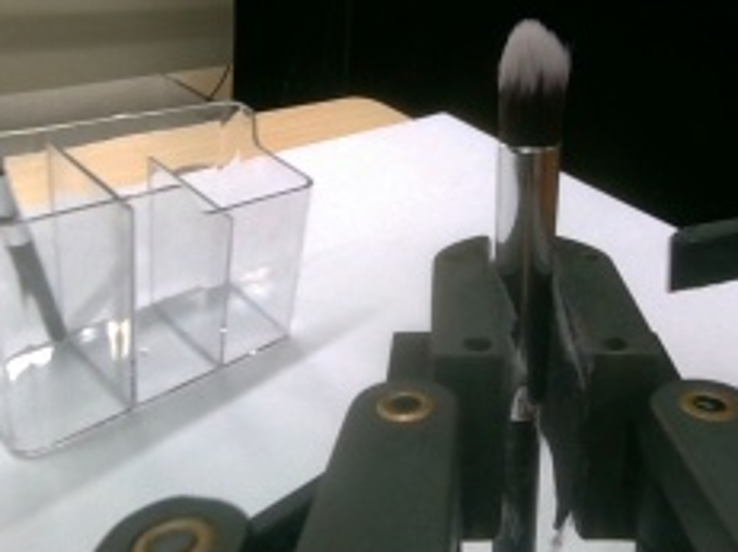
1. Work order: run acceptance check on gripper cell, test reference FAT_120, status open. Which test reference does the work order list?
The work order lists test reference FAT_120.
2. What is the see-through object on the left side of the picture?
A clear plastic divided organizer
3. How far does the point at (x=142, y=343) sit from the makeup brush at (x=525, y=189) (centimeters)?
The estimated distance from the point at (x=142, y=343) to the makeup brush at (x=525, y=189) is 22cm.
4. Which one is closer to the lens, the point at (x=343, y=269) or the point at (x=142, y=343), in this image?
Comparing how far the point at (x=343, y=269) and the point at (x=142, y=343) are from the camera, the nearer is the point at (x=142, y=343).
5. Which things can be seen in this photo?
Brushes, clear organizer, gripper, white sheet, wooden surface
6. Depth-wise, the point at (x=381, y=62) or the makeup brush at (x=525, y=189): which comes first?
In the depth comparison of the point at (x=381, y=62) and the makeup brush at (x=525, y=189), the closer one is the makeup brush at (x=525, y=189).
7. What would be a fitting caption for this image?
Gripper holding a brush upright
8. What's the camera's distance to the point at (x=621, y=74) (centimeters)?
The camera depth at the point at (x=621, y=74) is 103cm.
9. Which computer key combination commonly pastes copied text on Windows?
Ctrl+V
